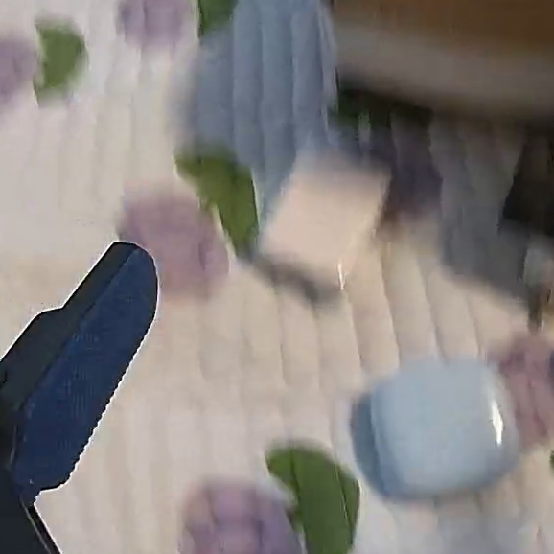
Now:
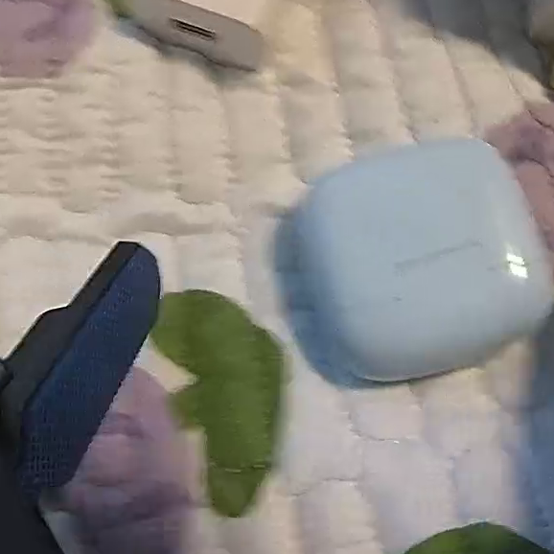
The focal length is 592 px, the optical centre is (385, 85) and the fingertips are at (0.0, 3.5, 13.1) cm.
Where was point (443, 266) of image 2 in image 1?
[456, 433]
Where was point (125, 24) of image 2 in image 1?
[247, 262]
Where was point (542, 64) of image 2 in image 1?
[530, 296]
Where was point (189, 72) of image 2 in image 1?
[293, 299]
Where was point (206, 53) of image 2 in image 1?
[305, 287]
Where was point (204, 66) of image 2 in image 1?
[304, 296]
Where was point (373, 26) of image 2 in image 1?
[417, 271]
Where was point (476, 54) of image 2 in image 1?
[485, 291]
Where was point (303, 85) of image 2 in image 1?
[370, 314]
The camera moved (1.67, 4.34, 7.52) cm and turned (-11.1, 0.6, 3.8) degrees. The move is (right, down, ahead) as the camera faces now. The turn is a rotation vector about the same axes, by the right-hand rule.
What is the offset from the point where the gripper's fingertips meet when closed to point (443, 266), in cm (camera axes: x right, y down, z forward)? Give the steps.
Match in image 1: (456, 433)
Lens distortion: too large to triangulate
Estimated depth ≈ 10.8 cm
Right of the camera = (x − centre x) × depth / focal length = (443 − 385) × 10.8 / 592 = 1.1 cm
Down from the camera = (y − centre y) × depth / focal length = (266 − 85) × 10.8 / 592 = 3.3 cm
From the fingertips = (right, down, depth) − fingertips = (1.1, 3.3, 10.8) − (0.0, 3.5, 13.1) = (1.1, -0.2, -2.3) cm
If I closed now, would that point be between the fingertips? yes
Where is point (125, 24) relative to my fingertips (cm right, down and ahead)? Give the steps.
Match in image 1: (247, 262)
Lens distortion: too large to triangulate
Estimated depth ≈ 14.3 cm
Right of the camera ≈ -6.8 cm
Down from the camera ≈ -1.6 cm
From the fingertips = (right, down, depth) − fingertips = (-6.8, -1.6, 14.3) − (0.0, 3.5, 13.1) = (-6.8, -5.1, 1.2) cm
If I closed now, would that point be between the fingertips? no
